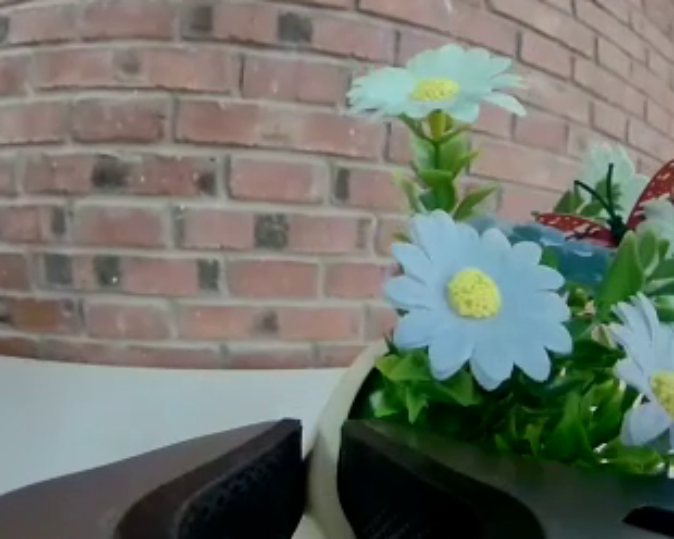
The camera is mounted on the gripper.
(1) Depth reading at the surface at column 146, row 396? Answer in mm. Tell me briefly.
Solution: Somewhere near 315 millimetres.
(2) With the surface at column 77, row 440 as zero, what's the depth of the surface at column 492, row 127? Answer in mm. Tell me briefly.
Solution: The surface at column 492, row 127 sits 181 millimetres further back.
(3) Tell me the distance from the camera to the surface at column 531, row 172. Answer in mm. Tell me briefly.
Solution: Maybe 449 millimetres.
(4) Need depth of the surface at column 509, row 120 from the camera. Answer in mm. Tell me briefly.
Solution: That's 417 millimetres.
(5) Which is farther out, the surface at column 283, row 355 or the surface at column 103, row 103? Tell me briefly.
Solution: The surface at column 283, row 355 lies farther out.
(6) What's the straight distance from the surface at column 283, row 355 over to the surface at column 509, row 120? Answer in mm. Tell me briefly.
Solution: About 452 millimetres, straight-line.
